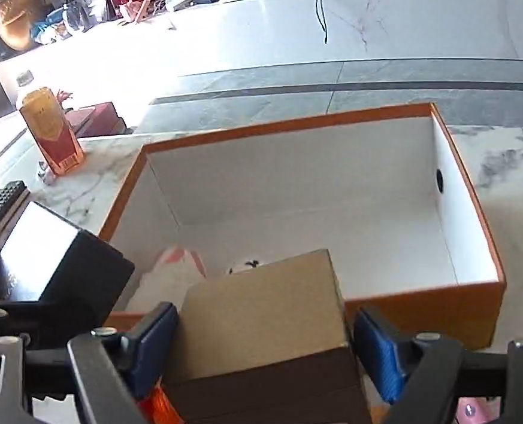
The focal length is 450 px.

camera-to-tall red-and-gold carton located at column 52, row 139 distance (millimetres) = 647
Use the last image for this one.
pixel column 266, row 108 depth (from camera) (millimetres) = 1521
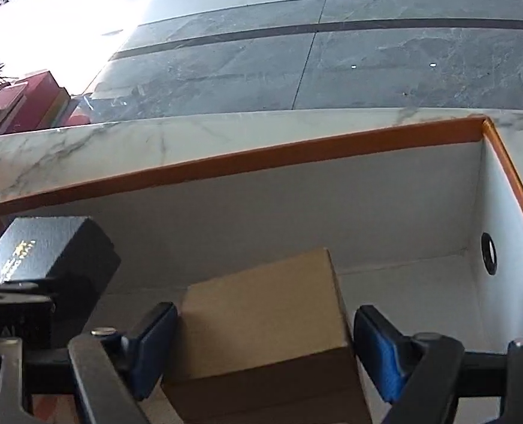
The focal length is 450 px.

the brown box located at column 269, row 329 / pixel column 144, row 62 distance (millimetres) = 1475
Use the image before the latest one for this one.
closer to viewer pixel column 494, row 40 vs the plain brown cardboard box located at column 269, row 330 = plain brown cardboard box located at column 269, row 330
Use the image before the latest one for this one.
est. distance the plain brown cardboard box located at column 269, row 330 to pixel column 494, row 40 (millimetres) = 1686
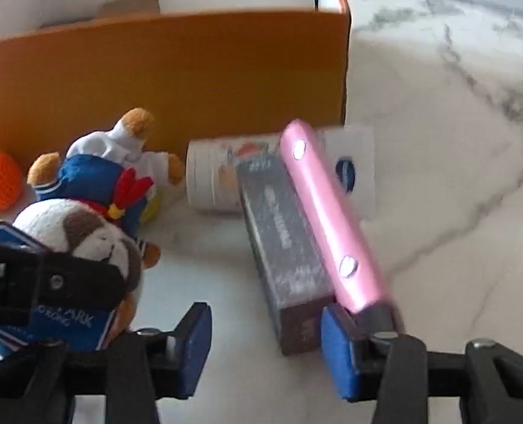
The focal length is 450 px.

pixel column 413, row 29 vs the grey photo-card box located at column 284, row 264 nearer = grey photo-card box located at column 284, row 264
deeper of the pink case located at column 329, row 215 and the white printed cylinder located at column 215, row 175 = white printed cylinder
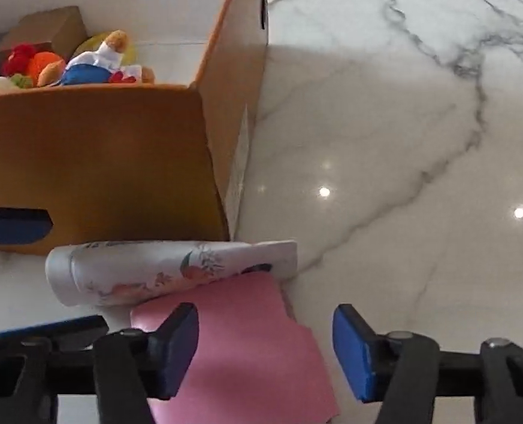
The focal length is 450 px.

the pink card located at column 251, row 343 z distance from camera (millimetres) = 181
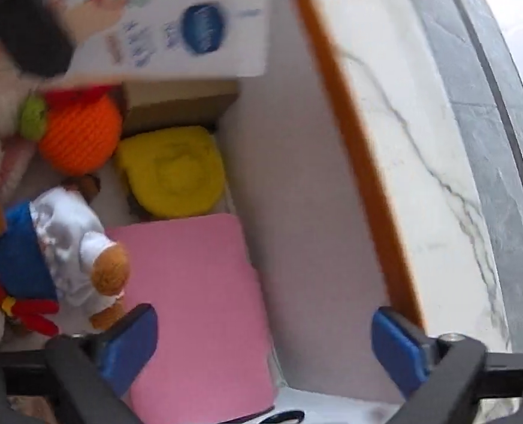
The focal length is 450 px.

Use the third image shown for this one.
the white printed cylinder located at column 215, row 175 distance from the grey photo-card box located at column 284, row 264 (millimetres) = 93
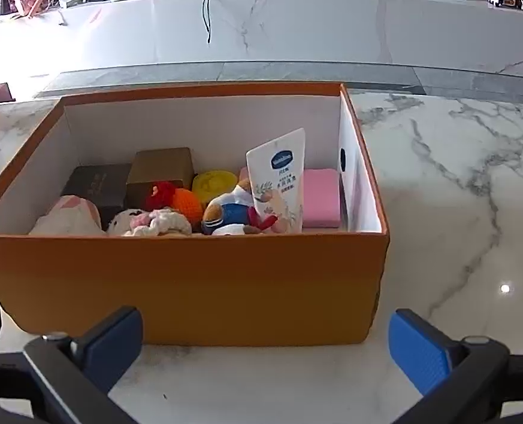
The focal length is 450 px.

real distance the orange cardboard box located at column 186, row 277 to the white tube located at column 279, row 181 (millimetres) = 118
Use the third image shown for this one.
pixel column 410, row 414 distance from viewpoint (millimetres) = 65
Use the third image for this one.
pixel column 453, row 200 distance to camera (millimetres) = 276
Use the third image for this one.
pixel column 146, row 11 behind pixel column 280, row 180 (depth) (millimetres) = 164
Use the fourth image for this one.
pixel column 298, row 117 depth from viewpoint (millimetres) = 293
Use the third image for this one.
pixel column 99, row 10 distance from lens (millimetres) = 406
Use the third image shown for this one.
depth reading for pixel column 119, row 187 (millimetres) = 191
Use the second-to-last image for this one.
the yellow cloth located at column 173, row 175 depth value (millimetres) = 251
